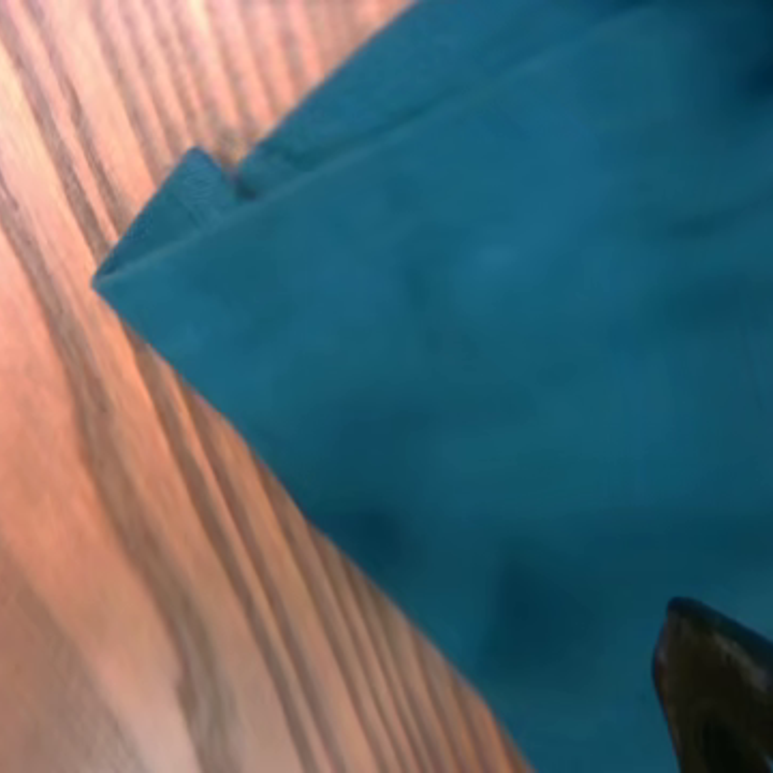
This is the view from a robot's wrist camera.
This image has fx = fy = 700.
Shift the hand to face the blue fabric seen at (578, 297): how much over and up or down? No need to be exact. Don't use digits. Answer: right: sixty-five millimetres, up: fifteen millimetres
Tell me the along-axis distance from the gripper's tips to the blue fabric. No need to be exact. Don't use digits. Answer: ninety-nine millimetres
